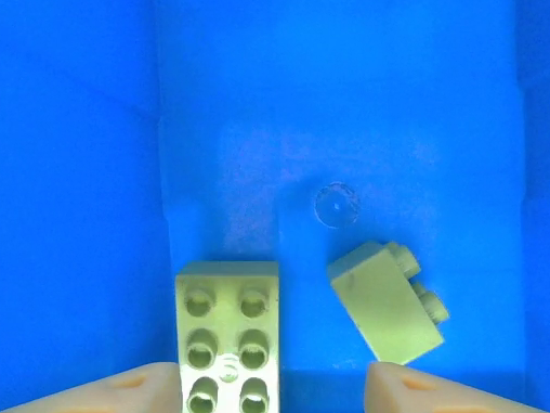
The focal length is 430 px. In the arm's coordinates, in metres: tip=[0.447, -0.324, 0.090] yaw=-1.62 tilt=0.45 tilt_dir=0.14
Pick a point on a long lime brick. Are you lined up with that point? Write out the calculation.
Long lime brick: at (228, 361)
Where the gripper would land: (284, 337)
Error right in the picture ~ -0.018 m
Error up in the picture ~ -0.008 m
Picture right, in the arm's axes = (cos(yaw), sin(yaw)) = (cos(-1.62), sin(-1.62)) = (-0.049, -0.999)
Picture up, in the arm's axes = (-sin(yaw), cos(yaw)) = (0.999, -0.049)
Move = error right * picture right + error up * picture up = -0.018 * (-0.049, -0.999) + (-0.008) * (0.999, -0.049) = (-0.007, 0.018) m
Goal = tip + move = (0.447, -0.324) + (-0.007, 0.018) = (0.440, -0.306) m
Distance to move = sqrt((-0.007)**2 + 0.018**2) = 0.019 m
Lined up (within 0.02 m)? 0.019 < 0.02, so yes
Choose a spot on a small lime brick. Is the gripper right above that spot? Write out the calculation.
Small lime brick: at (388, 312)
Where the gripper would land: (284, 337)
Error right in the picture ~ 0.030 m
Error up in the picture ~ 0.010 m
Picture right, in the arm's axes = (cos(yaw), sin(yaw)) = (cos(-1.62), sin(-1.62)) = (-0.049, -0.999)
Picture up, in the arm's axes = (-sin(yaw), cos(yaw)) = (0.999, -0.049)
Move = error right * picture right + error up * picture up = 0.030 * (-0.049, -0.999) + 0.010 * (0.999, -0.049) = (0.009, -0.030) m
Goal = tip + move = (0.447, -0.324) + (0.009, -0.030) = (0.456, -0.354) m
Distance to move = sqrt(0.009**2 + (-0.030)**2) = 0.031 m
Lined up (within 0.02 m)? 0.031 >= 0.02, so no
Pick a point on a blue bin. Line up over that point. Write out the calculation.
Blue bin: at (44, 128)
Where the gripper would land: (284, 337)
Error right in the picture ~ -0.049 m
Error up in the picture ~ 0.057 m
Picture right, in the arm's axes = (cos(yaw), sin(yaw)) = (cos(-1.62), sin(-1.62)) = (-0.049, -0.999)
Picture up, in the arm's axes = (-sin(yaw), cos(yaw)) = (0.999, -0.049)
Move = error right * picture right + error up * picture up = -0.049 * (-0.049, -0.999) + 0.057 * (0.999, -0.049) = (0.059, 0.046) m
Goal = tip + move = (0.447, -0.324) + (0.059, 0.046) = (0.506, -0.278) m
Distance to move = sqrt(0.059**2 + 0.046**2) = 0.075 m
Lined up already (within 0.02 m)? 0.075 >= 0.02, so no
